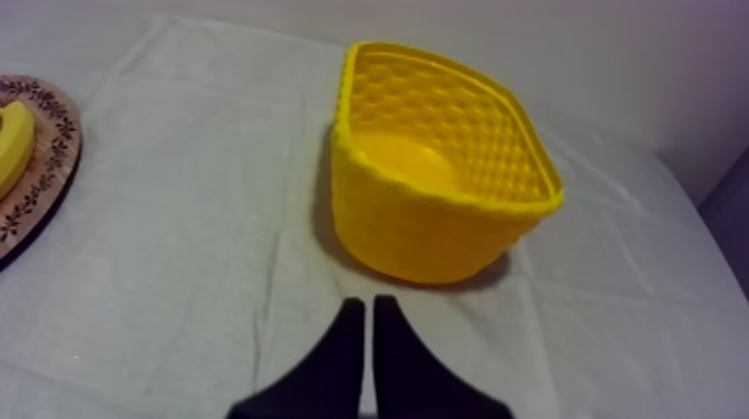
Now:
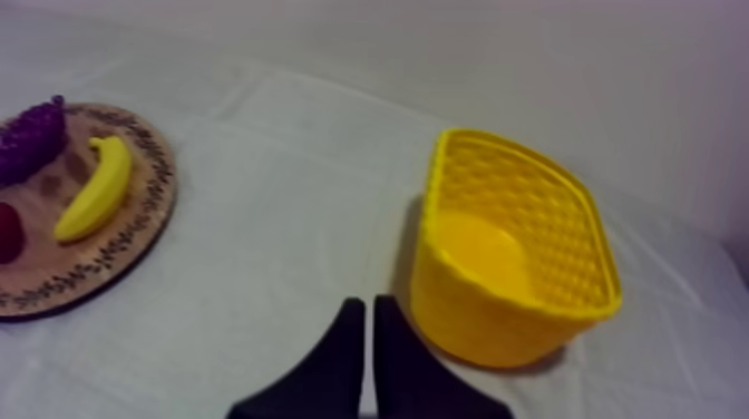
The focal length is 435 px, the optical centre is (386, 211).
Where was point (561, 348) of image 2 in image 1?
[504, 257]
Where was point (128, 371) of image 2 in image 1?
[45, 340]
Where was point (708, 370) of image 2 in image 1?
[663, 275]
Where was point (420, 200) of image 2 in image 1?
[334, 121]
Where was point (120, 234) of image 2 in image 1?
[26, 197]
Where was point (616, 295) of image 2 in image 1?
[557, 191]
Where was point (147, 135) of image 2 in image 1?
[50, 96]
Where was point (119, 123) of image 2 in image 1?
[22, 90]
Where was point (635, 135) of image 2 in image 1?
[557, 49]
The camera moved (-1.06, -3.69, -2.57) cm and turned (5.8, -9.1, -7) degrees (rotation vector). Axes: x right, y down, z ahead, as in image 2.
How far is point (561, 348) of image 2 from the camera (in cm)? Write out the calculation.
In image 1: (504, 257)
Lens distortion: too large to triangulate
Depth: about 41.2 cm
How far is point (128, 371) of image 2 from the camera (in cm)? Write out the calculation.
In image 1: (45, 340)
Lens distortion: too large to triangulate
Depth: about 26.9 cm
